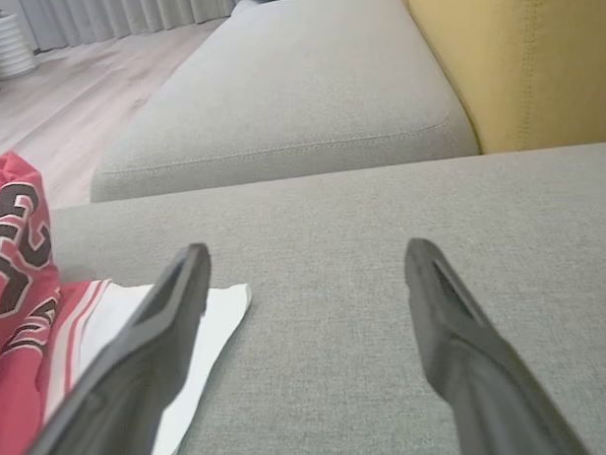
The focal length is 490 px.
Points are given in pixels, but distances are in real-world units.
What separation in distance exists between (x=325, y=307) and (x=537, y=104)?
15.31 inches

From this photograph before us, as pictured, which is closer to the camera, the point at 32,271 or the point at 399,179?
the point at 32,271

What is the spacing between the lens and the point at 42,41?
12.599ft

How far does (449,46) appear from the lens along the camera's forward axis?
2.588 feet

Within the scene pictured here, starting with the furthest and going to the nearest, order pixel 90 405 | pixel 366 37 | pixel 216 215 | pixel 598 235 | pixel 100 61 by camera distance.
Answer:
pixel 100 61 > pixel 366 37 > pixel 216 215 > pixel 598 235 > pixel 90 405

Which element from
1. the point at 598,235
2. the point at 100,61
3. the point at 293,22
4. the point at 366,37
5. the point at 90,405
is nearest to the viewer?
the point at 90,405

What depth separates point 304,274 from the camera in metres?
0.334

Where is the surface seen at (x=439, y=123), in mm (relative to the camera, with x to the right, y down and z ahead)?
(181, -138, 640)

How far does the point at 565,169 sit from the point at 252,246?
26.9 centimetres

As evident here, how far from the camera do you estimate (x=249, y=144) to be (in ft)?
2.163

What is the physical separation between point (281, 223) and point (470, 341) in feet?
1.067

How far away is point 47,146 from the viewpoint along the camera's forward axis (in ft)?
6.186

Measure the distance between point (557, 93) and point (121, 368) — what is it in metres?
0.564

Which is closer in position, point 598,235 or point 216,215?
point 598,235

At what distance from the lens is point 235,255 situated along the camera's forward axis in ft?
1.211

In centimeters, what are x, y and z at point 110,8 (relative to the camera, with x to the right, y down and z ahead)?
(-146.8, -167.4, 365.1)

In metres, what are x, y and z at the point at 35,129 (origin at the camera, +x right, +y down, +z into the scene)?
(-1.166, -0.428, 2.098)

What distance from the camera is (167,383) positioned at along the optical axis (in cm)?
8.1

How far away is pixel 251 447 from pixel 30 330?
168 mm

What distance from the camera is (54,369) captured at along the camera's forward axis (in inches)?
11.87

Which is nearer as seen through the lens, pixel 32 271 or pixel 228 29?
pixel 32 271

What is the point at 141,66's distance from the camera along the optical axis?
2.767 metres

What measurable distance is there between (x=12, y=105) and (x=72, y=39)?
1.551 m
